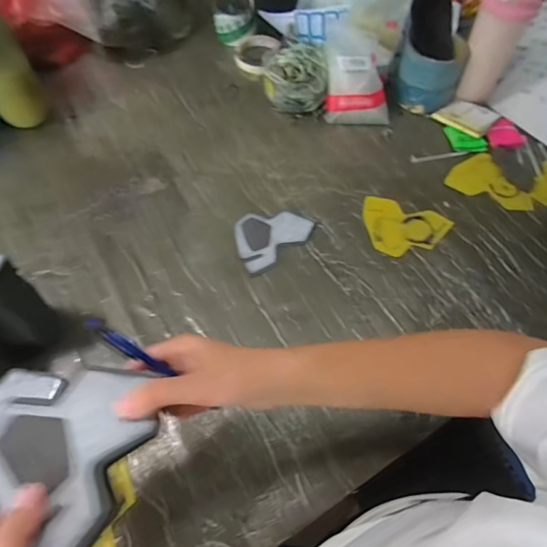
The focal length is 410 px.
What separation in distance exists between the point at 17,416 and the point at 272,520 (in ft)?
0.869

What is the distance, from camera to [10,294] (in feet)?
1.456

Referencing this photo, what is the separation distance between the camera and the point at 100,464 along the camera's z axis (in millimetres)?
279

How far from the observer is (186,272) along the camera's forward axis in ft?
1.862

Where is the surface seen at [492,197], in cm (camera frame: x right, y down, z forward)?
(35.3, -12.3, 63.4)

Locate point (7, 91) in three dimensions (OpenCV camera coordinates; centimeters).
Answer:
(-39.7, -27.3, 64.1)

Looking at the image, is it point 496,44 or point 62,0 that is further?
point 62,0

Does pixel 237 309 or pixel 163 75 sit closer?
pixel 237 309

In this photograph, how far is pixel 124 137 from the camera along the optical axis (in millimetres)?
691

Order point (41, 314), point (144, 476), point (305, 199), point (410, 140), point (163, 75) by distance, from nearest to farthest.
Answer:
point (144, 476), point (41, 314), point (305, 199), point (410, 140), point (163, 75)

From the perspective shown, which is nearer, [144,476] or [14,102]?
[144,476]

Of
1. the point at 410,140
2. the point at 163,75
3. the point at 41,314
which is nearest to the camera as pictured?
the point at 41,314

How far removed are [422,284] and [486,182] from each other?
0.755 feet

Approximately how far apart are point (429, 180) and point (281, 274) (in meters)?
0.304

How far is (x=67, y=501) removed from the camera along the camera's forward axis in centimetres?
27.0

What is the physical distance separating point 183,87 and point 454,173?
50.6 centimetres

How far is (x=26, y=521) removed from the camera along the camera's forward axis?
255 mm

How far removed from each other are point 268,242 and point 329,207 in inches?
4.42

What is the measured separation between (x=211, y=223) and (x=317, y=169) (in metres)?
0.195

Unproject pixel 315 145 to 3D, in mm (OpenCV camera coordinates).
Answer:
(73, -217, 691)

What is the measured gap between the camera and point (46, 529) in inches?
10.36

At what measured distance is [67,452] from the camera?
0.913 feet

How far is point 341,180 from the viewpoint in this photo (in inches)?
25.59
